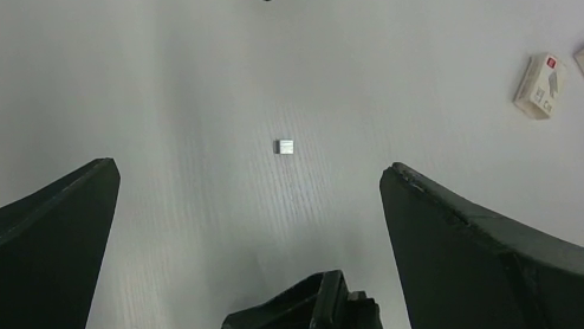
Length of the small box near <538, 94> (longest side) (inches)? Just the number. 2.3
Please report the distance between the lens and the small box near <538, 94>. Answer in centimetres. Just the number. 40.7
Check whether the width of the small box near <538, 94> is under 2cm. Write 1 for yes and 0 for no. 0
